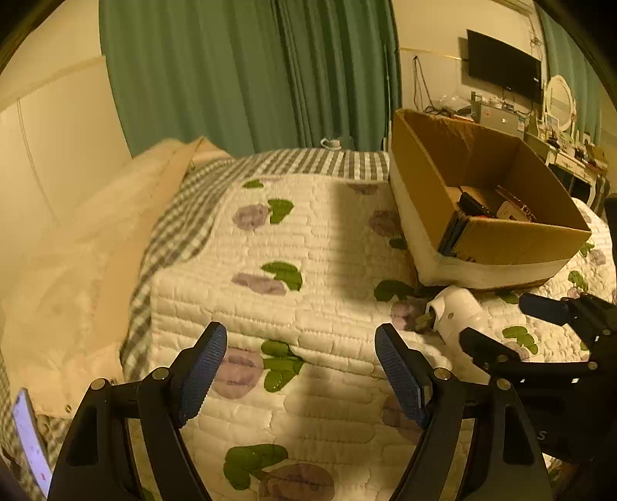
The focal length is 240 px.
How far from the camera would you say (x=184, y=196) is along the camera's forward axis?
36.8cm

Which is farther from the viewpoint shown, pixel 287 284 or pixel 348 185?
pixel 348 185

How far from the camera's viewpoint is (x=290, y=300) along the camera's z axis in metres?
0.191

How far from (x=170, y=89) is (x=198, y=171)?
702 mm

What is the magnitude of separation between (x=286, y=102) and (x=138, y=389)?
2.100 m

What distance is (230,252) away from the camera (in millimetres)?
249

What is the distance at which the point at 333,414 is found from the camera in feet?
0.414

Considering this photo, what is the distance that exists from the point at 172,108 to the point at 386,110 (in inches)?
64.51

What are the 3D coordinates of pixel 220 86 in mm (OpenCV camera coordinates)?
(-409, -918, 924)

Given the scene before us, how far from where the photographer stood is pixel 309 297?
204 mm

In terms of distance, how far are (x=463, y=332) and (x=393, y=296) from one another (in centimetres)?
8.2

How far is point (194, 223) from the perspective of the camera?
0.289 metres

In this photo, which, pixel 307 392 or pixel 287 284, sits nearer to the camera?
pixel 307 392

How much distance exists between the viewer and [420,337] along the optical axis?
6.80 inches

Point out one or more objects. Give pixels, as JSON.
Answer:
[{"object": "TV", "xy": [501, 69]}, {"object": "box", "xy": [513, 247]}, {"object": "cream pillow", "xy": [77, 239]}, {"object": "phone", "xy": [31, 443]}]

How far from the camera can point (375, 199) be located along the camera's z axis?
0.963 feet

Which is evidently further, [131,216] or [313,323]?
[131,216]

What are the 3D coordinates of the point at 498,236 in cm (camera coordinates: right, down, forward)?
(14.0, -1.9, 12.3)
